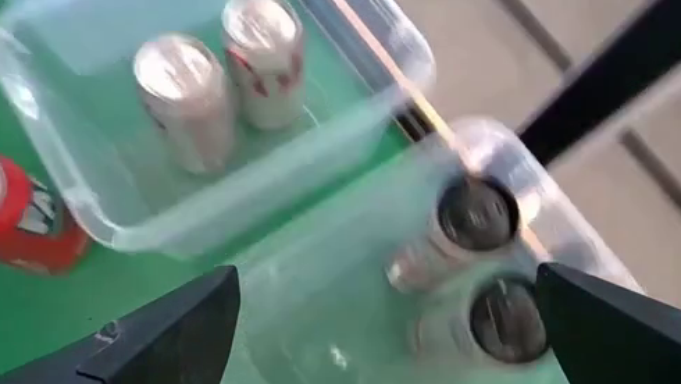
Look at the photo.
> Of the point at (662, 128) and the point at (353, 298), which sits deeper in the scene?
The point at (662, 128).
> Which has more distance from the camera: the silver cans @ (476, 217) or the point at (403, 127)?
The point at (403, 127).
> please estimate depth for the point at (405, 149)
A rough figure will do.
About 47 centimetres.
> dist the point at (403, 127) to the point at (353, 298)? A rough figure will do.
About 18 centimetres.
